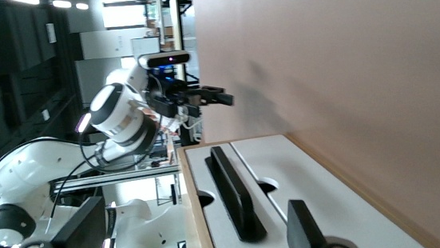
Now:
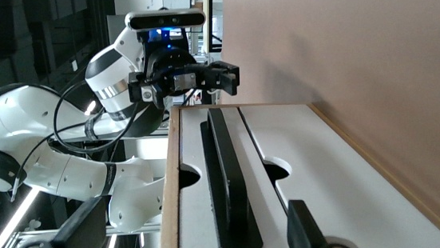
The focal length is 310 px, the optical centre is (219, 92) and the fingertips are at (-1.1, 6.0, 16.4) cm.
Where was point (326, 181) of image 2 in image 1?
[303, 190]
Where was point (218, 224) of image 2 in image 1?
[235, 225]
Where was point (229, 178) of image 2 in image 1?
[239, 193]
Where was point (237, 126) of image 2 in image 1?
[232, 158]
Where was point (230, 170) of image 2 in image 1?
[239, 188]
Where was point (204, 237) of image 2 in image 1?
[228, 234]
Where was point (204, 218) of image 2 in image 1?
[225, 224]
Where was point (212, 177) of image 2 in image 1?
[223, 196]
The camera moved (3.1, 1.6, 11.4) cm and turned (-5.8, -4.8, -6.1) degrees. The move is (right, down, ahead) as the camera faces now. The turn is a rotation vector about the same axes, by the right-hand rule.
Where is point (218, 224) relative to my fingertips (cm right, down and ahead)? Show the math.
Same point in image 1: (235, 225)
Lens distortion: small
With the camera's turn undone = (235, 225) rotated by (5.8, 4.8, 6.1) degrees = (248, 192)
Shift in y = 192 - 224 = -32 px
Pixels from centre = 192 - 92 = 100 px
Depth = (focal length * move down - pixels from centre * move ahead) / shift = (310 * 1.6 - 100 * 11.4) / (-32) = (496 - 1140) / (-32) = -644 / (-32) = 20.1 cm
Right of the camera = (x - centre x) * depth / focal length = (218 - 219) * 20.1 / 310 = -0.1 cm
Down from the camera = (y - centre y) * depth / focal length = (224 - 92) * 20.1 / 310 = 8.6 cm
Offset = (right, down, depth) - fingertips = (-0.1, 8.6, 20.1) - (-1.1, 6.0, 16.4) = (1.0, 2.6, 3.7) cm
Is that point where the fingertips would close? no
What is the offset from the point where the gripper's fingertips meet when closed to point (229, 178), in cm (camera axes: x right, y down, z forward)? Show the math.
Same point in image 1: (239, 193)
Lens distortion: small
With the camera's turn undone = (239, 193) rotated by (5.8, 4.8, 6.1) degrees = (255, 163)
Shift in x = 255 - 229 = 26 px
Pixels from centre = 255 - 219 = 36 px
Depth = (focal length * move right - pixels from centre * move ahead) / shift = (310 * 3.1 - 36 * 11.4) / 26 = (961 - 410.4) / 26 = 550.6 / 26 = 21.2 cm
Right of the camera = (x - centre x) * depth / focal length = (229 - 219) * 21.2 / 310 = 0.7 cm
Down from the camera = (y - centre y) * depth / focal length = (178 - 92) * 21.2 / 310 = 5.9 cm
Offset = (right, down, depth) - fingertips = (0.7, 5.9, 21.2) - (-1.1, 6.0, 16.4) = (1.8, -0.1, 4.8) cm
Is that point where the fingertips would close? no
